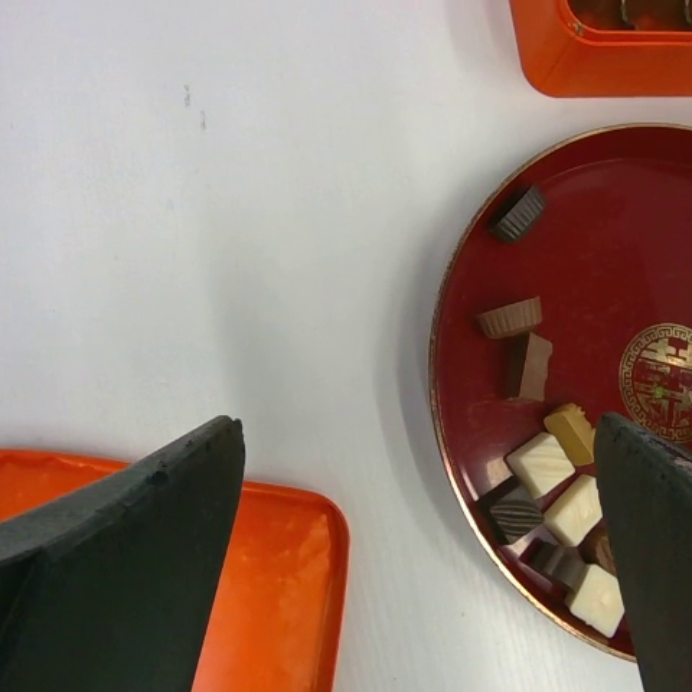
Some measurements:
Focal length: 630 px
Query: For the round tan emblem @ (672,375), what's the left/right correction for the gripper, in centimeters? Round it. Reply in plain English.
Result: The lateral offset of the round tan emblem @ (672,375) from the gripper fingertips is 15 cm right.
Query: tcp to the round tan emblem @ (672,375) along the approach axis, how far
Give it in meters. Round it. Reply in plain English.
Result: In the gripper's forward direction, the gap from the tips to the round tan emblem @ (672,375) measures 0.14 m.
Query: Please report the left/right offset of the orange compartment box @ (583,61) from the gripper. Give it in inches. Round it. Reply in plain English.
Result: To be in line with the orange compartment box @ (583,61), the fingertips should slide 4 in right.
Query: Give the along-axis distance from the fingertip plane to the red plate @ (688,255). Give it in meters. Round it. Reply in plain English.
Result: In the pointing direction, the distance still to close between the jaws and the red plate @ (688,255) is 0.20 m.
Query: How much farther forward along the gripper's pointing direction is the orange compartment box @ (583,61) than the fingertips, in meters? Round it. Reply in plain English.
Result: The remaining forward travel before the fingers are even with the orange compartment box @ (583,61) is 0.27 m.
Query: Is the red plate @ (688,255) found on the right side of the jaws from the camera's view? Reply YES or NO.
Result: YES.
